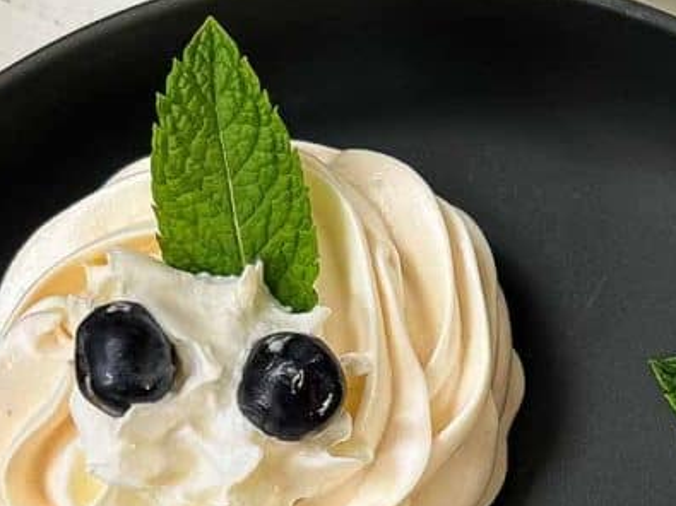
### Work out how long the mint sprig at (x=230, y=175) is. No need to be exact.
4 centimeters.

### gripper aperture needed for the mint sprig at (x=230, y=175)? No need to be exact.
2 centimeters.

